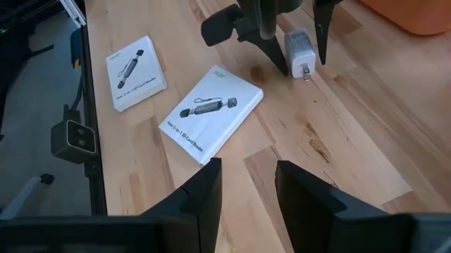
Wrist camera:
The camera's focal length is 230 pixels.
Question: Suppose a gap were cut just big enough for the white charger plug to drop through. Could the white box at pixel (218, 104) be dropped through it?
A) no
B) yes
Answer: A

Question: Could a hand that only just wraps around the white charger plug manage to wrap around the white box at pixel (218, 104)?
A) no
B) yes
Answer: A

Question: Turning the photo upside down by flipping it top to bottom, on which side would the white charger plug appear, right or left?
A) left
B) right
Answer: B

